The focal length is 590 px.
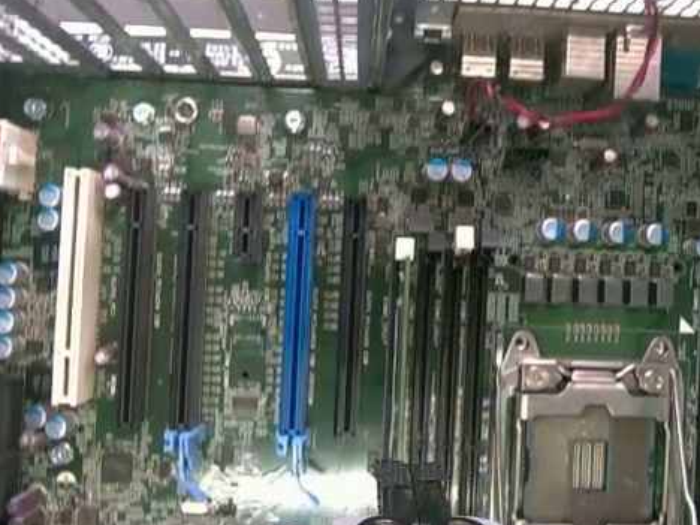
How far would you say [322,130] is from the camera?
0.232 meters

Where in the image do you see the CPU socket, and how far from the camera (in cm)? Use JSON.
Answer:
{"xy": [591, 449], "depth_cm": 22.4}

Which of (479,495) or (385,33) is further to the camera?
(479,495)

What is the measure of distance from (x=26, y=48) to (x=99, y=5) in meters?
0.054

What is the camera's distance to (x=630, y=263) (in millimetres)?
228

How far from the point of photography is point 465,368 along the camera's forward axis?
0.744ft

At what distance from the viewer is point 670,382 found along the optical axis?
0.225 metres

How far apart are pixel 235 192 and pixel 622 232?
148 mm

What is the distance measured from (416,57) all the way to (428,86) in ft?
0.040

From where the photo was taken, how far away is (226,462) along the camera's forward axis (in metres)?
0.229

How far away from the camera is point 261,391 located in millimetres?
230

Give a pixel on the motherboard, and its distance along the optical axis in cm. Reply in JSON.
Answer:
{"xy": [350, 284], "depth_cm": 22.2}

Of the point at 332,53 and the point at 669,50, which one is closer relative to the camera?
the point at 332,53

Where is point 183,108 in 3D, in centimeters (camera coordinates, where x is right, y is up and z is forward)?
(-6.5, 6.0, 23.2)

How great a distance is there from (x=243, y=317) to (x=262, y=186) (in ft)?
0.169

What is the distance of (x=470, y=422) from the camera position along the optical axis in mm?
226

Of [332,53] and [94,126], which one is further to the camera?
[94,126]

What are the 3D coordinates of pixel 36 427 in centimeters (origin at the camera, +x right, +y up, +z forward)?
(-11.6, -6.1, 22.2)

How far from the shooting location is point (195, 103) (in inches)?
9.10
